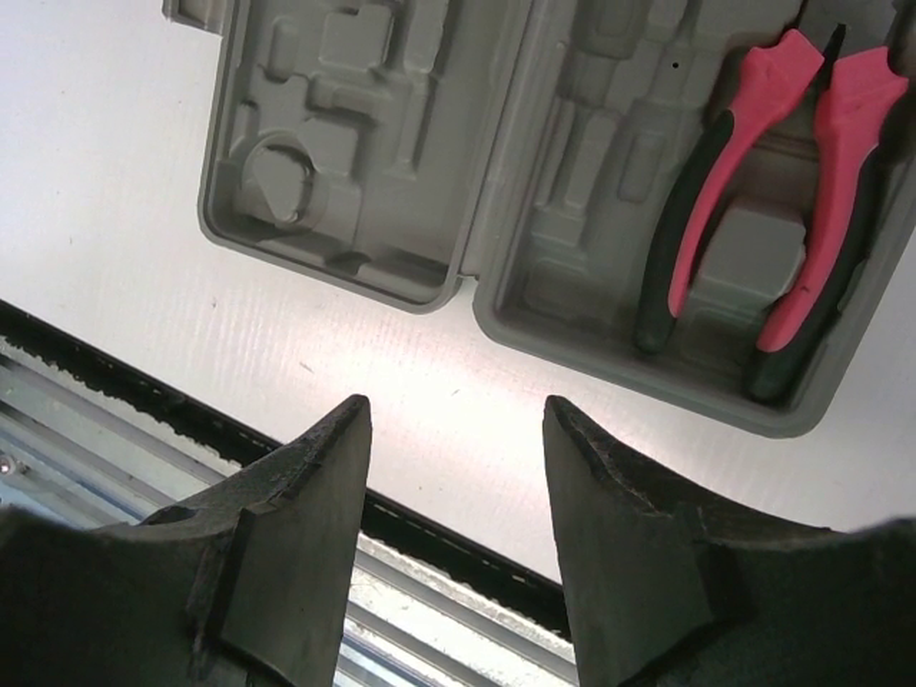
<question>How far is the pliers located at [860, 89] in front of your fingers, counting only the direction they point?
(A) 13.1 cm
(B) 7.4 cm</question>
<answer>(B)</answer>
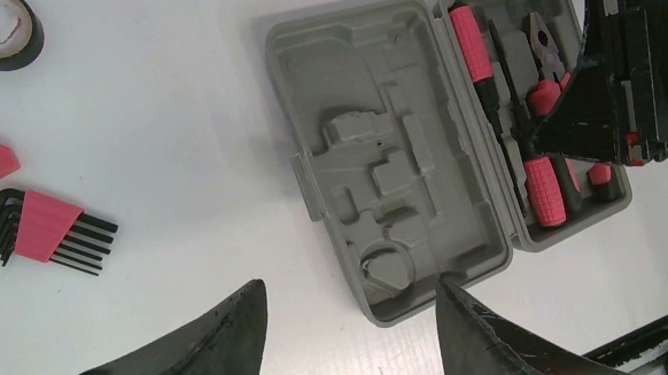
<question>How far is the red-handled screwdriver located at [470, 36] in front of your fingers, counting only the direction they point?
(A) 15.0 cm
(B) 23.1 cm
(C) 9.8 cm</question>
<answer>(B)</answer>
